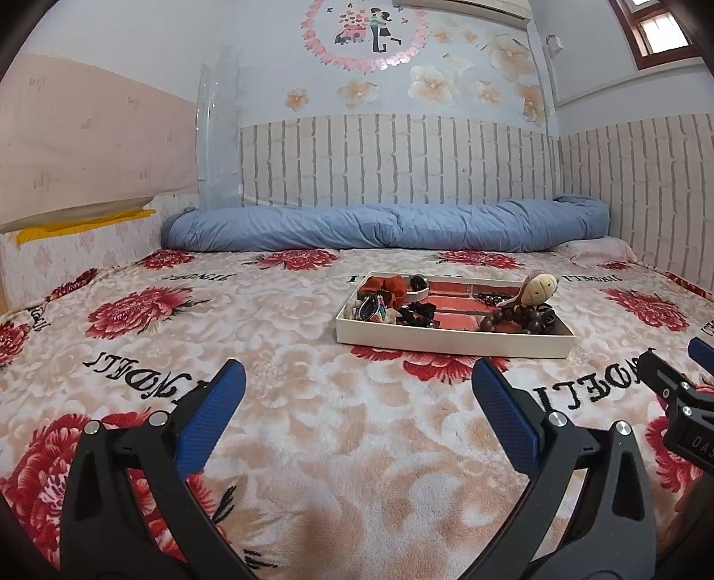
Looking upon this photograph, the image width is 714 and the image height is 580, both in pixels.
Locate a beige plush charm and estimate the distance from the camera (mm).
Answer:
(538,288), 328 mm

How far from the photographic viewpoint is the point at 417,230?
3.117 ft

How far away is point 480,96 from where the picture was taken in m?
1.132

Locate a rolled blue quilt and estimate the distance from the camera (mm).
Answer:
[384,225], 959 mm

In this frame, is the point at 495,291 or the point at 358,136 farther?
the point at 358,136

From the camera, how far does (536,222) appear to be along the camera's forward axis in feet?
2.929

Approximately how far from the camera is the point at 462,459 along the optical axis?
173mm

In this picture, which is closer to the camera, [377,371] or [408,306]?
[377,371]

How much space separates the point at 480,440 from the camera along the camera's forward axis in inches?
7.47

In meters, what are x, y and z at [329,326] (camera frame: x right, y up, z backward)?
(-0.041, -0.064, -0.408)

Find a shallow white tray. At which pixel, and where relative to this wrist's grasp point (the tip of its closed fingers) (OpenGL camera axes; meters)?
(451, 346), offset (0.117, -0.043, -0.193)

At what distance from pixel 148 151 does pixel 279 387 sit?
119.5cm

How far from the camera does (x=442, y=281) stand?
21.25 inches

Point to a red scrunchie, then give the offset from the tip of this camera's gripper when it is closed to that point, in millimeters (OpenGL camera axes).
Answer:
(386, 286), offset (49, 31, -321)

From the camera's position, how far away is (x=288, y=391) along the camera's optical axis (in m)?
0.264

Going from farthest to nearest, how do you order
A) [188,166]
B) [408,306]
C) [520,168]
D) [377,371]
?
[520,168], [188,166], [408,306], [377,371]

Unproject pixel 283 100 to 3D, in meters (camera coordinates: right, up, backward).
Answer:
(-0.392, 0.980, -1.197)

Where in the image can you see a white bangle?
(420, 291)

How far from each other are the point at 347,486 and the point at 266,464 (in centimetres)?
6.4

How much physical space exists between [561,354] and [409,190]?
118.3cm

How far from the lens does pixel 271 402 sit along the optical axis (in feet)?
0.804

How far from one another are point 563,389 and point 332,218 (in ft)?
2.919
